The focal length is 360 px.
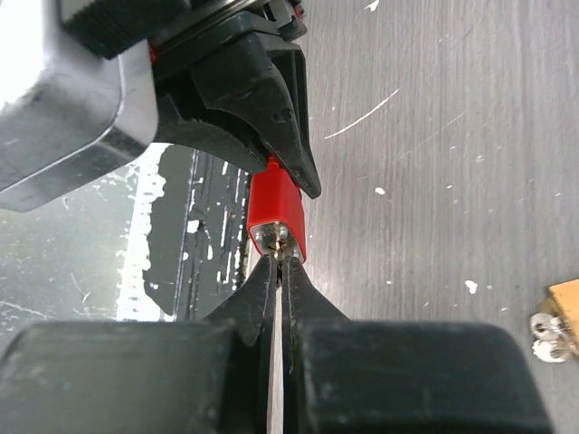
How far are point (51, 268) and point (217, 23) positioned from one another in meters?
0.397

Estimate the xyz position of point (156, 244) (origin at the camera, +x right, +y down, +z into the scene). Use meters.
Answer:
(-0.130, 0.024, 0.362)

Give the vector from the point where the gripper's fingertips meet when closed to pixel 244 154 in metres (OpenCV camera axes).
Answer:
(-0.015, -0.047, 0.006)

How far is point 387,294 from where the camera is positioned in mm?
295

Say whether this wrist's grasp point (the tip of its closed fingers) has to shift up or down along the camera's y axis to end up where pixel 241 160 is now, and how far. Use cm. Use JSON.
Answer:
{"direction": "up", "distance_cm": 4.5}

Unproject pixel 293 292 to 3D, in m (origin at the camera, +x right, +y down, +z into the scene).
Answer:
(0.003, 0.020, 0.101)

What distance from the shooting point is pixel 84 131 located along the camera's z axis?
5.8 centimetres

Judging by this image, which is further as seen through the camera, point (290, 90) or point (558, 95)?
point (558, 95)

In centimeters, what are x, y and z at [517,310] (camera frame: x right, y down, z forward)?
(17.7, 6.8, 26.7)

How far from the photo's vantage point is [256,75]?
9.9 cm

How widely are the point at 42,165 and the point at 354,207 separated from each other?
274 mm

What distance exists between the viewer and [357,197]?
0.317 metres

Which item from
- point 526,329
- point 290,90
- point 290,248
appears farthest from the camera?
point 526,329

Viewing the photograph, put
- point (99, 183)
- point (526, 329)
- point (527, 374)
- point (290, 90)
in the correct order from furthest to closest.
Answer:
1. point (99, 183)
2. point (526, 329)
3. point (290, 90)
4. point (527, 374)

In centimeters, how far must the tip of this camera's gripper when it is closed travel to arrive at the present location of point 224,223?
20.7

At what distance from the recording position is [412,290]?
11.44 inches

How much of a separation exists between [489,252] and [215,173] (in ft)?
0.842

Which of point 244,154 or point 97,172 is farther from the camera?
point 244,154

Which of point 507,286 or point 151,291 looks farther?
point 151,291

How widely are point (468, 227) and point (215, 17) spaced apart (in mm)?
261

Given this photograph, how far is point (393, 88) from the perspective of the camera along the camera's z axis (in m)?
0.326

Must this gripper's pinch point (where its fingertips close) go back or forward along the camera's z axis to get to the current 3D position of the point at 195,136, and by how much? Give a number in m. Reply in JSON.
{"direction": "back", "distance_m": 0.021}

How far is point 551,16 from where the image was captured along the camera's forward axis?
29.9 centimetres

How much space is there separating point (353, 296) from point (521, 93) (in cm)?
22.1

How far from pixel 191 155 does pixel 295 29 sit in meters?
0.253

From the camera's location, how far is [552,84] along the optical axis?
289 millimetres

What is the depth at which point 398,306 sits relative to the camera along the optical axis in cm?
29.2
